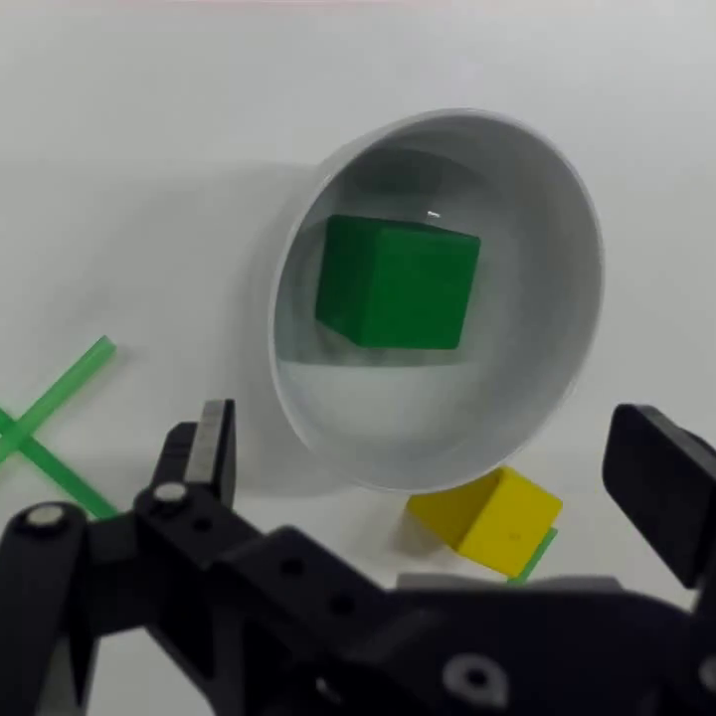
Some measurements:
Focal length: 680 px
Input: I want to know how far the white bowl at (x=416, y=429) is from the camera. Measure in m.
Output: Roughly 0.349 metres from the viewpoint.
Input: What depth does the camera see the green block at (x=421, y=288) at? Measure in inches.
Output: It's roughly 11.3 inches from the lens.
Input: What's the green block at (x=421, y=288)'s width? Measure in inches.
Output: Something like 2.7 inches.
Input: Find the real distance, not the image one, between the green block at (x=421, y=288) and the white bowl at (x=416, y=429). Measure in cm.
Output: It's about 9.0 centimetres.
